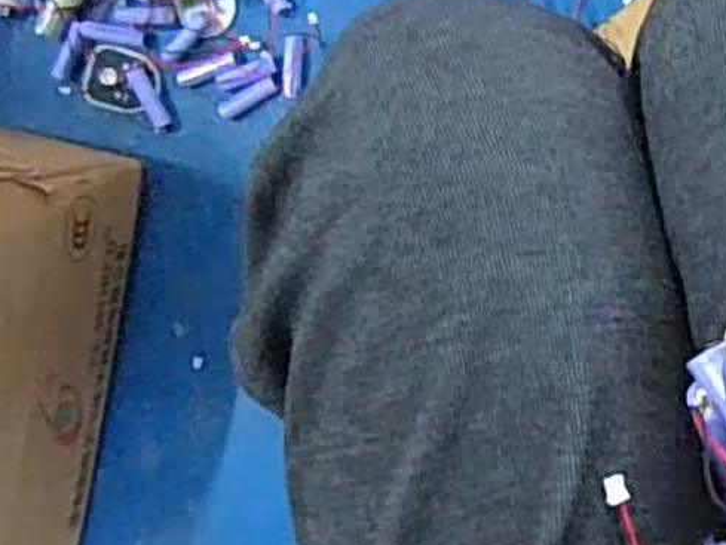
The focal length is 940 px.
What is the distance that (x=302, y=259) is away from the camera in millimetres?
282

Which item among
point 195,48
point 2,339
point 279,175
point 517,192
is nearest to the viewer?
point 517,192

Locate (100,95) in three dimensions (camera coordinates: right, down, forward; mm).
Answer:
(-208, -144, 784)

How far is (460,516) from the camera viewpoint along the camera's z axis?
0.27 metres

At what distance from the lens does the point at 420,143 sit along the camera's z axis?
0.25m

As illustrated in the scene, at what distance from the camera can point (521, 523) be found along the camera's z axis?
0.856 feet

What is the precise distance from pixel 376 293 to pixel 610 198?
72mm

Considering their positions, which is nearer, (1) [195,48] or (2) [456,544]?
(2) [456,544]

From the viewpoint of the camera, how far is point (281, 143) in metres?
0.29

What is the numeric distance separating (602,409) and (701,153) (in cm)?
7.6

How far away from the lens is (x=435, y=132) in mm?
253

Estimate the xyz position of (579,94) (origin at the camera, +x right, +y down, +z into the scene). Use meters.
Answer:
(0.062, -0.051, 0.261)

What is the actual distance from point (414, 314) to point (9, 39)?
0.67 m

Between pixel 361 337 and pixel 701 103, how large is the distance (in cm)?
11.5

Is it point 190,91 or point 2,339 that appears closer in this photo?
point 2,339

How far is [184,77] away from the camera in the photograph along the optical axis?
0.76 metres

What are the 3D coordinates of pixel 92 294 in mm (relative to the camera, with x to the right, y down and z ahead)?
(-194, 14, 733)

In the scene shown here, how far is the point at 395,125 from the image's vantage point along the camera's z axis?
0.844ft

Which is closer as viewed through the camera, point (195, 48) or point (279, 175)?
point (279, 175)

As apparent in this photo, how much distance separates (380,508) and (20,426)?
1.554 ft

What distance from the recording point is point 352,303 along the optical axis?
0.27m

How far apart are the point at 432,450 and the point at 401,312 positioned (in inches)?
1.53

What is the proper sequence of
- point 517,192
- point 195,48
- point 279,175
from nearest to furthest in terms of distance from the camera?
point 517,192
point 279,175
point 195,48
